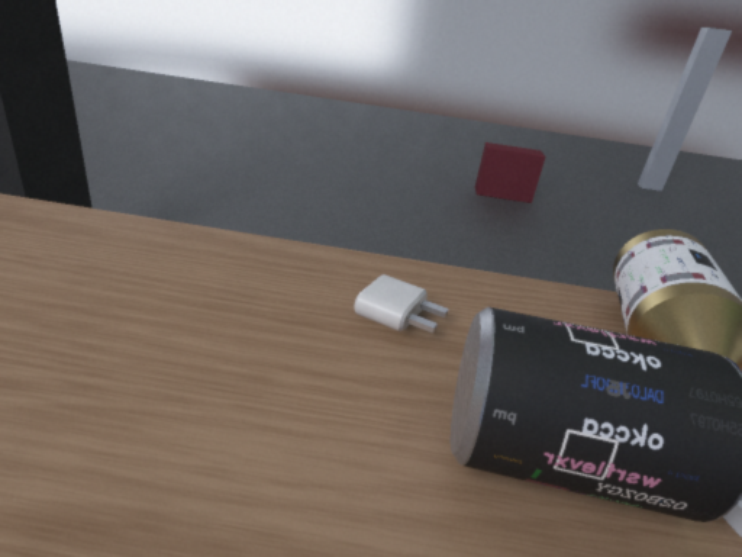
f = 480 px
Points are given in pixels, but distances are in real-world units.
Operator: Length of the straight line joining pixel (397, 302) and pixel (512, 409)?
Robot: 14.0 cm
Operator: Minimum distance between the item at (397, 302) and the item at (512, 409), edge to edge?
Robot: 5.0 cm
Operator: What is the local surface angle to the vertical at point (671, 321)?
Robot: 31 degrees
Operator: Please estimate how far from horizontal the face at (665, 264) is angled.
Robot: 33 degrees
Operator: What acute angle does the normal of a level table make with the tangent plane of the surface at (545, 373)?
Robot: 55 degrees
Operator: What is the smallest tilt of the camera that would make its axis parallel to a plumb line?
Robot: 61 degrees
